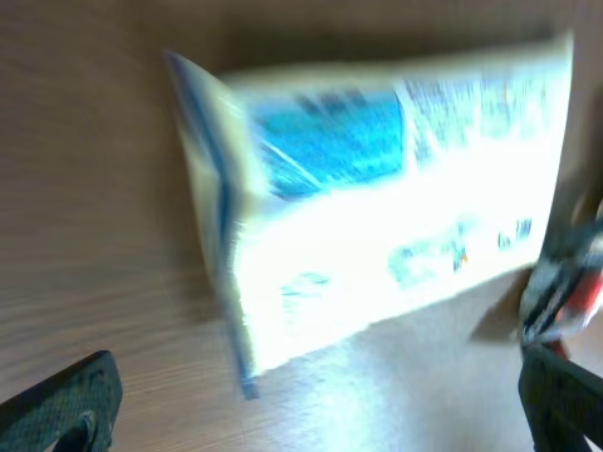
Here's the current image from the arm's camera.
What's the length of the vector from the spot at pixel 202,53 to the spot at pixel 396,176, in millimetres? Answer in JSON.
=> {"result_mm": 91}
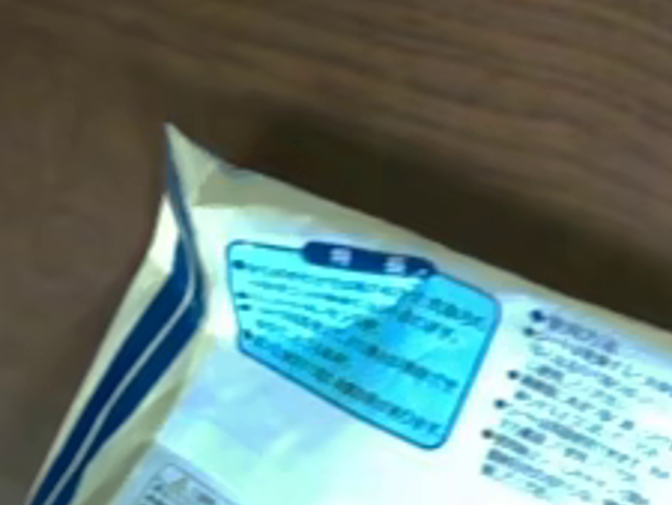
What's the length of the vector from the spot at pixel 129,485 to the spot at pixel 619,79, in millimetres? Answer in JSON.
=> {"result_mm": 145}
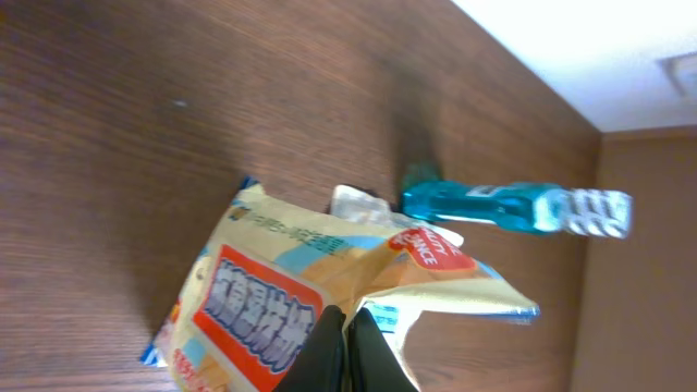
What's the length of the vector from the spot at pixel 96,345 to the spot at pixel 15,150, in millimetres? Answer in JSON.
=> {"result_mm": 117}
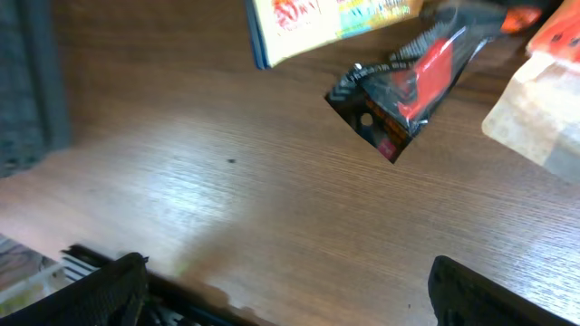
What's the length of the vector from the spot at pixel 52,174 to the spot at pixel 529,195, in millimetres? Answer in JSON.
=> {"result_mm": 613}
